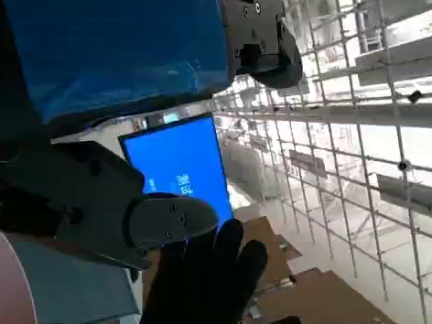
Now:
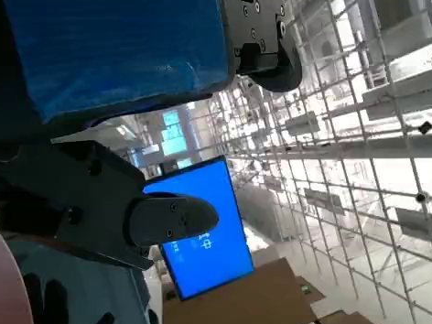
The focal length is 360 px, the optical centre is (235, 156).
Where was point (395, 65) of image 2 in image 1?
[392, 30]
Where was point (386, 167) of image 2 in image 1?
[372, 133]
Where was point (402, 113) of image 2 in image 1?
[393, 81]
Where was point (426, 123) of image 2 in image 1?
[417, 92]
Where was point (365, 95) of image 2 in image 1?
[358, 59]
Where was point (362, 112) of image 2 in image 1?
[354, 76]
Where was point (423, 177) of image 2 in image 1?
[407, 145]
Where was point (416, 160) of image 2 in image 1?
[402, 129]
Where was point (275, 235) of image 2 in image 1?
[257, 194]
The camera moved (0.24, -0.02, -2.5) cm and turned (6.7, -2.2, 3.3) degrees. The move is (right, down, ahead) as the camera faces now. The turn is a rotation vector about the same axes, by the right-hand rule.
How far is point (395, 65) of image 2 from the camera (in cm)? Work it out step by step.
Same point in image 1: (392, 30)
Lens distortion: small
Without the rotation = (392, 30) rotated by (-6.7, 2.2, -3.3) degrees = (397, 65)
Parallax in x = 397 - 395 = 2 px, too small to triangulate
Depth by eye: about 297.9 cm
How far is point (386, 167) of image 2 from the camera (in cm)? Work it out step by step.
Same point in image 1: (372, 133)
Lens distortion: small
Without the rotation = (372, 133) rotated by (-6.7, 2.2, -3.3) degrees = (387, 167)
Parallax in x = 387 - 386 = 1 px, too small to triangulate
Depth by eye: about 348.7 cm
